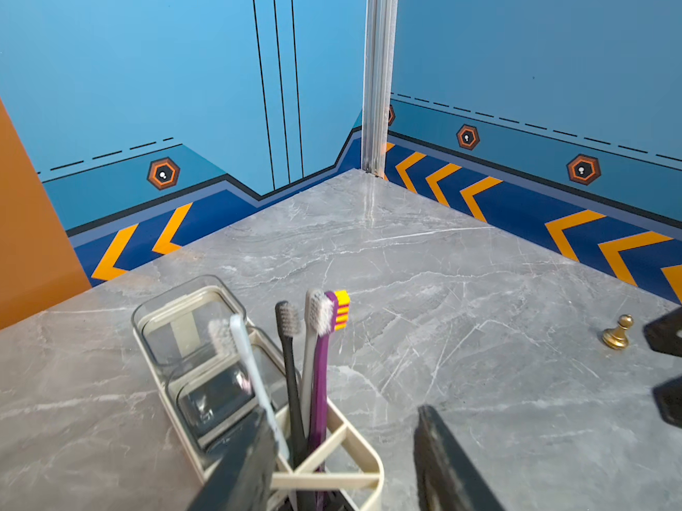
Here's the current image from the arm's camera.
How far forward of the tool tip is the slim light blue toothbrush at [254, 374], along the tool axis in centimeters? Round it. 7 cm
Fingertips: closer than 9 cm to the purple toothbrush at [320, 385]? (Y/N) N
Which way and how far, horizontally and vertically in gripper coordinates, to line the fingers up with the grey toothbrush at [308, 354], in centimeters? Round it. left 2 cm, down 7 cm
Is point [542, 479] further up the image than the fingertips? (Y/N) N
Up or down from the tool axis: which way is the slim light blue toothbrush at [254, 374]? down
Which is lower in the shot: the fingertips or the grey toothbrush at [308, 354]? the fingertips
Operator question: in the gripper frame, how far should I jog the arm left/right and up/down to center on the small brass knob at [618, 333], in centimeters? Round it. right 31 cm, down 19 cm
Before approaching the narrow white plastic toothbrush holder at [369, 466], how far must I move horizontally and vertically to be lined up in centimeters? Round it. right 1 cm, down 12 cm
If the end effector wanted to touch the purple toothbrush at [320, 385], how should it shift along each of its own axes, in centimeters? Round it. left 2 cm, down 9 cm, forward 9 cm
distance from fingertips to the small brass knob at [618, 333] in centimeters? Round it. 44 cm
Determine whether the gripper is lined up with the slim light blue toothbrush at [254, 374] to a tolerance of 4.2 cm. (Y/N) N
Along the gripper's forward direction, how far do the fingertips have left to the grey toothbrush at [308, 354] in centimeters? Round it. 9 cm
